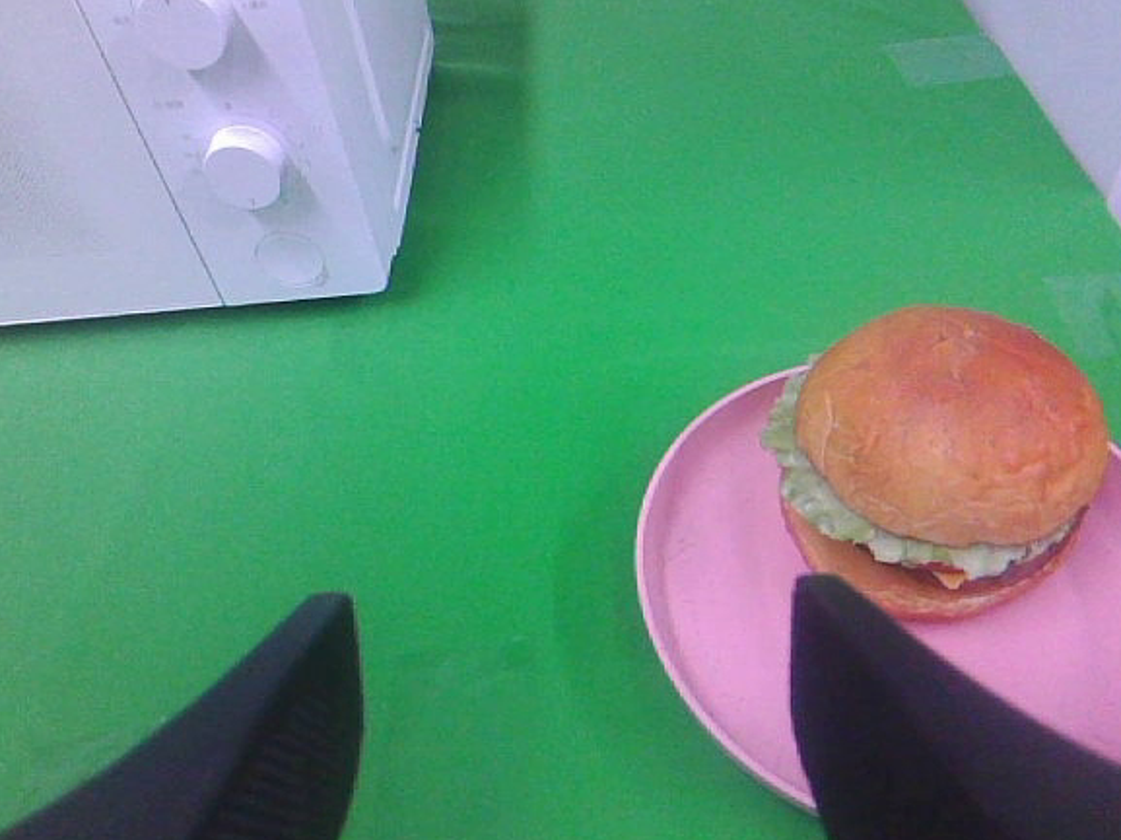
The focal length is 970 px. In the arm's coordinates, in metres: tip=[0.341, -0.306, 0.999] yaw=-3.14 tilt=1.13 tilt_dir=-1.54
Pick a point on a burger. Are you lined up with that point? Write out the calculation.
Burger: at (939, 455)
Spot straight below the gripper: below the picture
Offset right in the picture: about 0.125 m
Offset up in the picture: about 0.154 m
Picture right, in the arm's axes = (cos(yaw), sin(yaw)) = (cos(-3.14), sin(-3.14)) = (-1.000, -0.002)
Picture up, in the arm's axes = (-sin(yaw), cos(yaw)) = (0.002, -1.000)
Move = offset right * picture right + offset up * picture up = 0.125 * (-1.000, -0.002) + 0.154 * (0.002, -1.000) = (-0.125, -0.154) m
New position = tip + move = (0.341, -0.306) + (-0.125, -0.154) = (0.216, -0.460) m
Distance to move = sqrt((-0.125)^2 + (-0.154)^2) = 0.198 m
Lined up (within 0.02 m)? 0.198 >= 0.02, so no
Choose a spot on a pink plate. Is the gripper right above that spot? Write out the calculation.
Pink plate: at (715, 588)
Spot straight below the gripper: below the picture
Offset right in the picture: about 0.058 m
Offset up in the picture: about 0.161 m
Picture right, in the arm's axes = (cos(yaw), sin(yaw)) = (cos(-3.14), sin(-3.14)) = (-1.000, -0.002)
Picture up, in the arm's axes = (-sin(yaw), cos(yaw)) = (0.002, -1.000)
Move = offset right * picture right + offset up * picture up = 0.058 * (-1.000, -0.002) + 0.161 * (0.002, -1.000) = (-0.058, -0.161) m
New position = tip + move = (0.341, -0.306) + (-0.058, -0.161) = (0.283, -0.467) m
Distance to move = sqrt((-0.058)^2 + (-0.161)^2) = 0.171 m
Lined up (within 0.02 m)? 0.171 >= 0.02, so no
